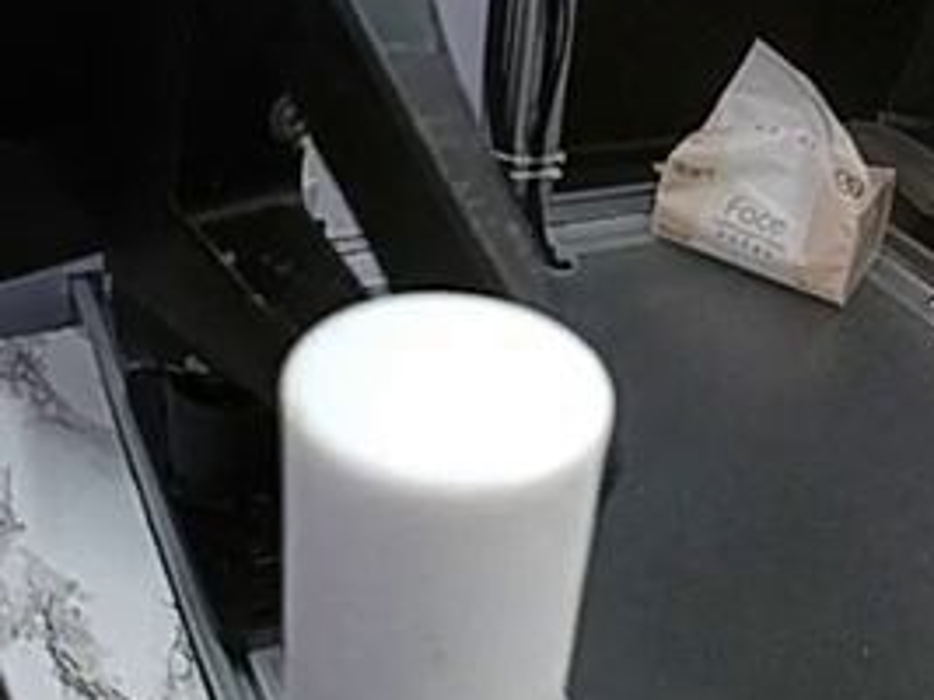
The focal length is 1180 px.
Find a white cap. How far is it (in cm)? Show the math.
Location: (449, 421)
Edges: (285, 582), (582, 582)
Size in the image = 582 - 285 = 297 px
Physical size ≈ 1.4 cm
Depth = focal length · physical size / size in the image = 1180 · 1.4 / 297 = 5.6 cm
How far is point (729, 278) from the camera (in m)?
0.74
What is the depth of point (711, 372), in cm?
64.8
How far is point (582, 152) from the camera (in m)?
0.80
